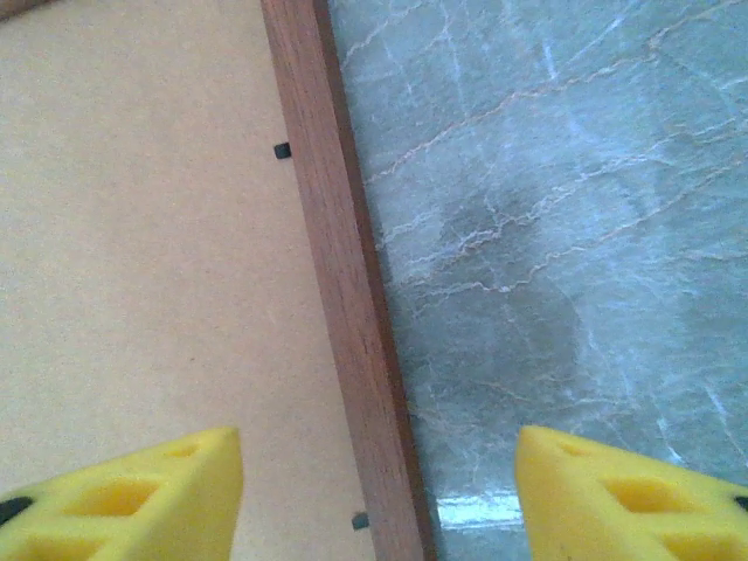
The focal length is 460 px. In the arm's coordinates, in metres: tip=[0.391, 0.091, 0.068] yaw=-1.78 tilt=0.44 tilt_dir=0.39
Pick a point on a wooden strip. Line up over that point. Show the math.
Wooden strip: at (299, 29)
Spot straight below the gripper: (422, 374)
Error right in the picture ≈ -0.033 m
Error up in the picture ≈ 0.100 m
Picture right, in the arm's axes = (cos(yaw), sin(yaw)) = (cos(-1.78), sin(-1.78)) = (-0.208, -0.978)
Picture up, in the arm's axes = (-sin(yaw), cos(yaw)) = (0.978, -0.208)
Move = error right * picture right + error up * picture up = -0.033 * (-0.208, -0.978) + 0.100 * (0.978, -0.208) = (0.105, 0.011) m
Goal = tip + move = (0.391, 0.091) + (0.105, 0.011) = (0.496, 0.102) m
Distance to move = sqrt(0.105^2 + 0.011^2) = 0.106 m
Lined up already (within 0.02 m)? 0.106 >= 0.02, so no
